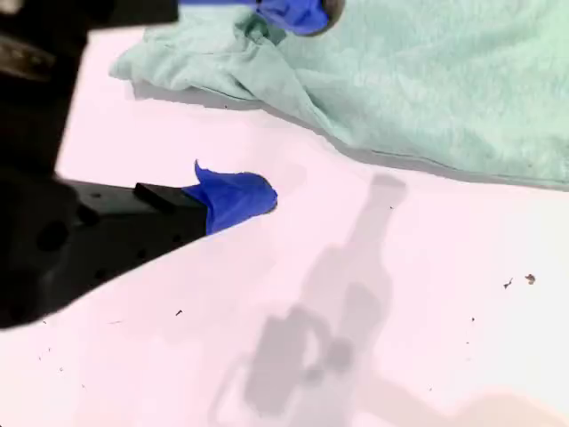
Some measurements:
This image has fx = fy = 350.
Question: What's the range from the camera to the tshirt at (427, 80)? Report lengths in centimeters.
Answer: It's roughly 13.1 centimeters from the lens.

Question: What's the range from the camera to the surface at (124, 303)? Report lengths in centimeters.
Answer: It's roughly 23.2 centimeters from the lens.

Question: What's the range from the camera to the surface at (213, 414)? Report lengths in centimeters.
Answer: It's roughly 17.0 centimeters from the lens.

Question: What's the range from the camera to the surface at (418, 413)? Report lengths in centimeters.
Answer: It's roughly 12.1 centimeters from the lens.

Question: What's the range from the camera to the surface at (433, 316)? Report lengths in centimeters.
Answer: It's roughly 12.5 centimeters from the lens.

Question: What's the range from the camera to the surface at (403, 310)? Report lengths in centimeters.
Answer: It's roughly 13.1 centimeters from the lens.

